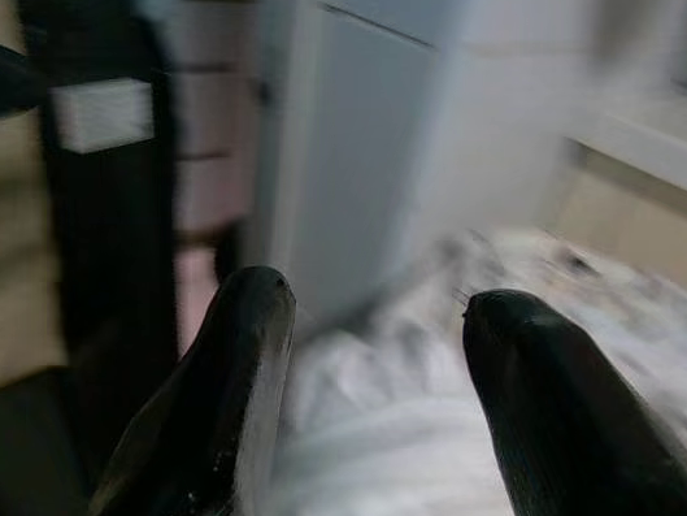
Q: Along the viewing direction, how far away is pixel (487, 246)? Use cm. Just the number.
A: 44
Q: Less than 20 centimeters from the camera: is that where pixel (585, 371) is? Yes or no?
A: Yes
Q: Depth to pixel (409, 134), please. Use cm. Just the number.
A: 40
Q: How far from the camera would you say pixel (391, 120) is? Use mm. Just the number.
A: 373
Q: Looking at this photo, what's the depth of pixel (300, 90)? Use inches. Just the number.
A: 17
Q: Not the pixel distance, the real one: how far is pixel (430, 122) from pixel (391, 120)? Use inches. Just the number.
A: 2
